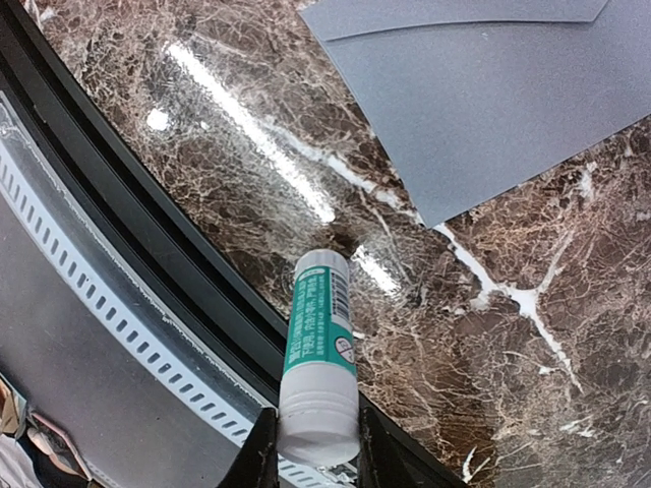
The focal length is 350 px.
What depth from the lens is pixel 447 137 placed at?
13.3 centimetres

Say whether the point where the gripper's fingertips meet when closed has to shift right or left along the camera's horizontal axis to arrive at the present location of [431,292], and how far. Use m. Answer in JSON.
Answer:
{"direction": "right", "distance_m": 0.057}

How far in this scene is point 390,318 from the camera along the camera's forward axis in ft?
0.578

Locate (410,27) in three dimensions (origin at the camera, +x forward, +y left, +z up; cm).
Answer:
(11.8, -3.8, 8.7)

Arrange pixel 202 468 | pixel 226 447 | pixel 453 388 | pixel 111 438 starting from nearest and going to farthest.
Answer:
pixel 453 388 < pixel 226 447 < pixel 202 468 < pixel 111 438

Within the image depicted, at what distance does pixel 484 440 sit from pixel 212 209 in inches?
9.36

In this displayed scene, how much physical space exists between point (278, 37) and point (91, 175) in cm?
13.4

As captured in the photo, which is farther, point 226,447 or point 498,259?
point 226,447

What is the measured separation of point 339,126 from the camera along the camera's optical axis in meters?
0.143

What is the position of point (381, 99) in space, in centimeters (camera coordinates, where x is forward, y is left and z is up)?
(13.2, -2.7, 5.9)

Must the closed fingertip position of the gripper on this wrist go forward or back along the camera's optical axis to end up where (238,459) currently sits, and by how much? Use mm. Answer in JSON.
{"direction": "back", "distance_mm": 27}

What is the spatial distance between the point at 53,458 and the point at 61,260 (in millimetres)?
478

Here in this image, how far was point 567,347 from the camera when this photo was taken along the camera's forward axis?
0.163m

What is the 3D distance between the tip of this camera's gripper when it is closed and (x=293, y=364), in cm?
1.9

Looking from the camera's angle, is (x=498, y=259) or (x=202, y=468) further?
(x=202, y=468)

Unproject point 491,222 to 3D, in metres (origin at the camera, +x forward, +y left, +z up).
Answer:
(0.147, -0.081, 0.010)

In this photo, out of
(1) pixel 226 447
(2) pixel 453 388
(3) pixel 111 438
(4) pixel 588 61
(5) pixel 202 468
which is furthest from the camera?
(3) pixel 111 438

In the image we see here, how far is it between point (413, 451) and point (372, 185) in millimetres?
197

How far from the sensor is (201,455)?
0.269 metres

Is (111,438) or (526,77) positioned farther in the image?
(111,438)

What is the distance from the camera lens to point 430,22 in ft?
0.378

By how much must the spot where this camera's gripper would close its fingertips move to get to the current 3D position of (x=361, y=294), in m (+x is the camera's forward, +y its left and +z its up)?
(0.080, -0.023, 0.027)

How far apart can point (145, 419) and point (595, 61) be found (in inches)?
15.61

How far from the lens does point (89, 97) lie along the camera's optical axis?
0.512ft

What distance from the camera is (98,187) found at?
0.178 metres

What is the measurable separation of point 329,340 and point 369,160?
0.264ft

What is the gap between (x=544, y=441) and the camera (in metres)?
0.197
